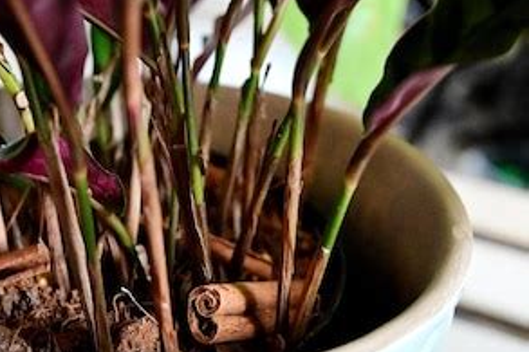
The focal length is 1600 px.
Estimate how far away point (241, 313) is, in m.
0.407
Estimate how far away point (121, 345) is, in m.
0.400
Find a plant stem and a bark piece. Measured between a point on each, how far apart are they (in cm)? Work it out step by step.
Plant stem: at (76, 224), depth ≈ 39.9 cm
Bark piece: at (237, 311), depth ≈ 40.6 cm
Gap across the image ≈ 4.7 cm
Depth gap = 40.6 - 39.9 = 0.7 cm
Distance = √(gap across the image² + depth gap²) = √(4.7² + 0.7²) = 4.8 cm
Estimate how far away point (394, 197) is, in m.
0.451
